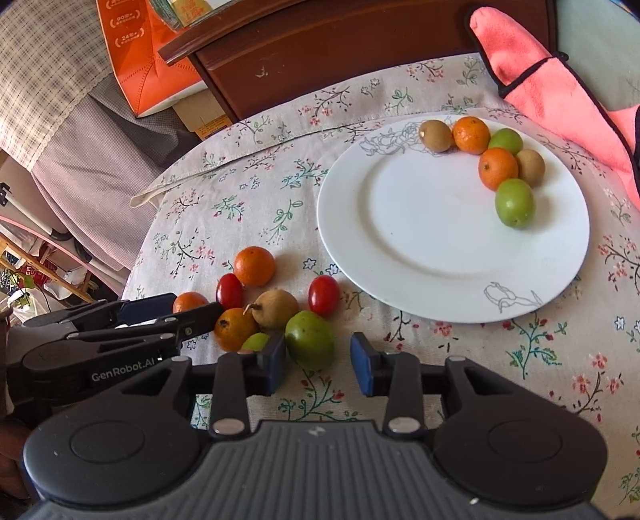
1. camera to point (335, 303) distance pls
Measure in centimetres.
18.2 cm.
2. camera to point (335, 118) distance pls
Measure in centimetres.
29.8 cm.
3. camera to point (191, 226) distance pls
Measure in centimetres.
30.1 cm.
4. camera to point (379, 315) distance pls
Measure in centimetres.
17.4 cm.
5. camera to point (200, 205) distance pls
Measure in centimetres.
31.9 cm.
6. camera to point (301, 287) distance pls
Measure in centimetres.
20.7 cm.
